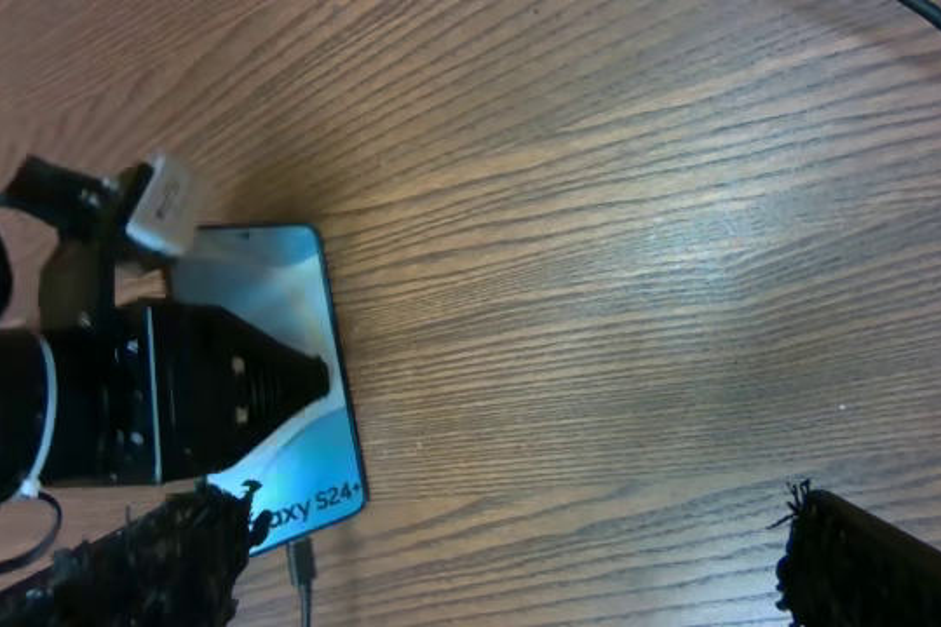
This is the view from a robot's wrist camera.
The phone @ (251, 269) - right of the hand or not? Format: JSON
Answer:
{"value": false}
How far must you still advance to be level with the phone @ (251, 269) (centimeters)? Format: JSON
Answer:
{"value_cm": 19.2}
